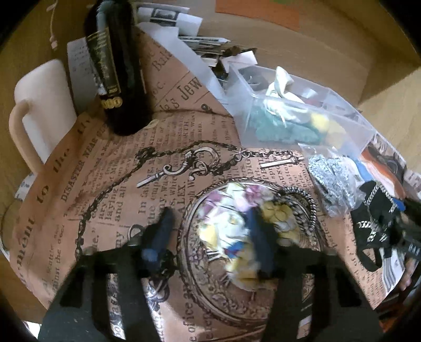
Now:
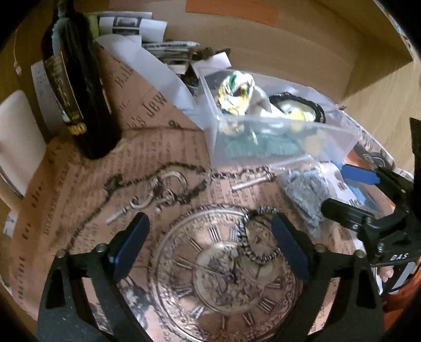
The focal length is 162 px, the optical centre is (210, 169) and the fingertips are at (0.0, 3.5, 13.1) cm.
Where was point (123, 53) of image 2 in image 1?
[162, 40]
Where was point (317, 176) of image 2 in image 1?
[339, 164]
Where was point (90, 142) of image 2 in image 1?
[123, 116]
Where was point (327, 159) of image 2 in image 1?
[344, 154]
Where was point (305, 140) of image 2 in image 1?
[325, 132]
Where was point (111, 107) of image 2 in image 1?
[146, 88]
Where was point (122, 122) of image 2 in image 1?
[155, 104]
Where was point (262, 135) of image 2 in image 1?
[288, 122]
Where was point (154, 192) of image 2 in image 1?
[188, 162]
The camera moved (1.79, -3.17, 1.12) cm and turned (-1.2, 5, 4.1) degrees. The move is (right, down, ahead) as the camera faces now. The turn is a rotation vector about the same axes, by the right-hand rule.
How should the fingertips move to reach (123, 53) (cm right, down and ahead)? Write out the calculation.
In image 1: (162, 40)
Lens distortion: too large to triangulate
Depth ≈ 16.2 cm
Right of the camera ≈ -12.5 cm
Down from the camera ≈ -16.7 cm
Offset = (right, down, depth) - fingertips = (-12.5, -16.7, 16.2) - (0.0, 3.5, 13.1) = (-12.5, -20.2, 3.1) cm
Between the fingers? no
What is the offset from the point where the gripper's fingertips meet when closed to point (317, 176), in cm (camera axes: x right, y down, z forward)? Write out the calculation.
In image 1: (339, 164)
Lens distortion: too large to triangulate
Depth ≈ 15.9 cm
Right of the camera ≈ 12.5 cm
Down from the camera ≈ 0.8 cm
Offset = (right, down, depth) - fingertips = (12.5, 0.8, 15.9) - (0.0, 3.5, 13.1) = (12.5, -2.7, 2.8) cm
Between the fingers? no
